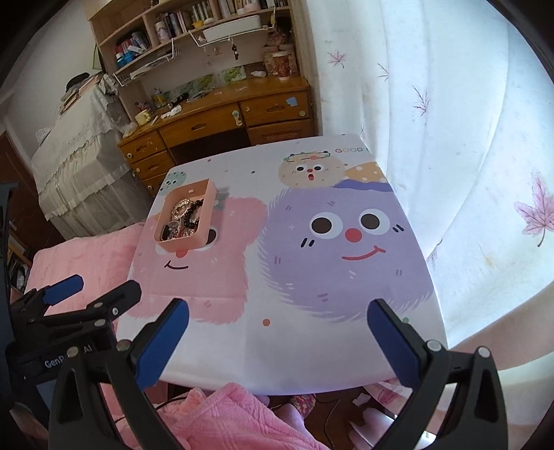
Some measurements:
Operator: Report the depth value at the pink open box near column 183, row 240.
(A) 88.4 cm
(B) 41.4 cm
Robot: B
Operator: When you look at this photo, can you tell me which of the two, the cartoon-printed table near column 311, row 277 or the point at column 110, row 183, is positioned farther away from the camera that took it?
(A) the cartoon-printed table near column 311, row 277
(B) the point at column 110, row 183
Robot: B
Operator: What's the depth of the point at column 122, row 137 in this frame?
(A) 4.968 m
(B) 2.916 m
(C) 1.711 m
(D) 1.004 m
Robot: D
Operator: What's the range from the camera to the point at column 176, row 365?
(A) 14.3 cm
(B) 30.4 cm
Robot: B
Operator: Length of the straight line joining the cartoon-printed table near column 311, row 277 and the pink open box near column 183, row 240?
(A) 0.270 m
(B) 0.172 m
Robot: A
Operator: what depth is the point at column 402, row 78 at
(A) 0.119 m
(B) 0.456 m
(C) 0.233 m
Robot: C
